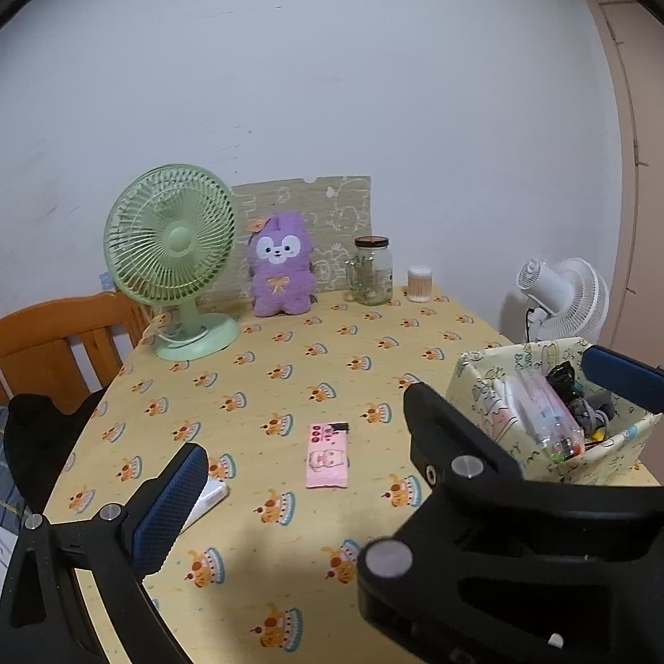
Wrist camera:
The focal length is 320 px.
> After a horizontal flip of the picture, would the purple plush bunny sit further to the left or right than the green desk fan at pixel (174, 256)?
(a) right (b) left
(b) left
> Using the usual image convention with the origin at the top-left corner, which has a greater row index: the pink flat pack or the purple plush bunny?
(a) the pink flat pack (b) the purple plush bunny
(a) the pink flat pack
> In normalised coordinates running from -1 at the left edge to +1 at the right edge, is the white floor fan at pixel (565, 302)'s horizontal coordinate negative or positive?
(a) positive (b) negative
(a) positive
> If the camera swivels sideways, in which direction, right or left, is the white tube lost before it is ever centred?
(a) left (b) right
(b) right
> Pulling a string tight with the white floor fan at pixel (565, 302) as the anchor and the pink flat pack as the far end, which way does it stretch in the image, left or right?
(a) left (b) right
(a) left
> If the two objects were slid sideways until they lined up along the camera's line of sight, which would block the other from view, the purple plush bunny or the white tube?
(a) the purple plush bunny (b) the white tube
(b) the white tube
